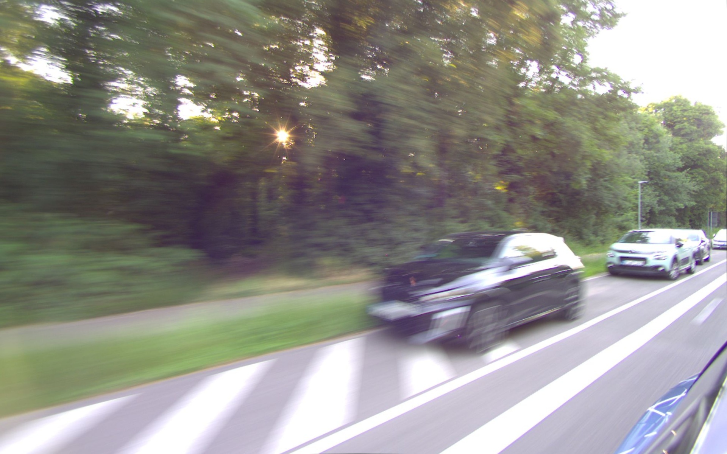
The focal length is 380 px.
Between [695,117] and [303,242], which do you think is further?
[695,117]

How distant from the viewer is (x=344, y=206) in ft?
40.4

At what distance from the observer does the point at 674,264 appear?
35.3ft

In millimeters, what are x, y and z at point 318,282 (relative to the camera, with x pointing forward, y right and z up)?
(9992, -1074, -1522)

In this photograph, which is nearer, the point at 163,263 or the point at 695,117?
the point at 163,263

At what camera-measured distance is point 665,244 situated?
432 inches

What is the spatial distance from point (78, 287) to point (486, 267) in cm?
699

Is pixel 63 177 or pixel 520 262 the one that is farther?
pixel 63 177

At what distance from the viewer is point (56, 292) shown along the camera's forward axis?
6.52 m

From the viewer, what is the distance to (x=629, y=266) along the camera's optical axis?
37.0 ft

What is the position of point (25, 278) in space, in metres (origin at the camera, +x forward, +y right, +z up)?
(6.49, -5.75, -0.92)

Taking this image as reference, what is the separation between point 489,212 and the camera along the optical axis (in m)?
17.4

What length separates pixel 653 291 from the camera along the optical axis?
28.7ft

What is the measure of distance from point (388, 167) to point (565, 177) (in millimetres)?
21110

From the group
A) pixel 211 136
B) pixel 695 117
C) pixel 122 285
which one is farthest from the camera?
pixel 695 117

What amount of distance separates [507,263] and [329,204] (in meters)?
7.63

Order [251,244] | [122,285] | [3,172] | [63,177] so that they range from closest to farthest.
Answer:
[122,285]
[63,177]
[3,172]
[251,244]

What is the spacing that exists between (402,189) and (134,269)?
8.00 meters

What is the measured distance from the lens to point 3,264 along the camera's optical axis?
6954mm

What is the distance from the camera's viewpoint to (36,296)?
6.42 metres

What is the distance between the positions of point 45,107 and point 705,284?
52.9ft

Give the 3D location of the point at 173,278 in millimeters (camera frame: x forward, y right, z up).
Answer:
(8557, -4223, -1225)

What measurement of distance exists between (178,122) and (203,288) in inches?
165
